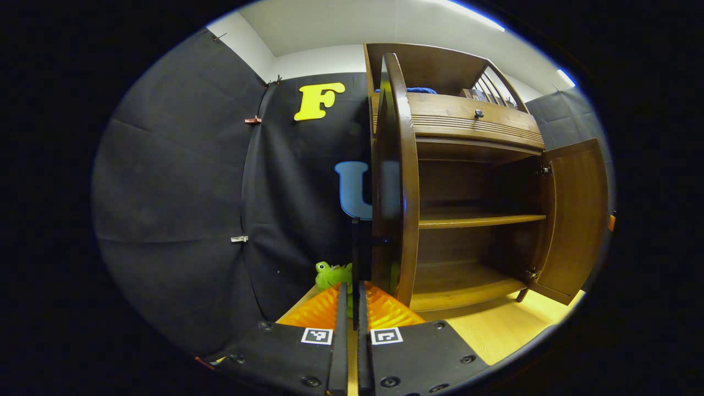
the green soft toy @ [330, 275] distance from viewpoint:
49.4 cm
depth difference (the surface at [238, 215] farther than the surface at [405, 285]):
63.7 cm
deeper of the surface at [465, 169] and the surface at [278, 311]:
the surface at [278, 311]
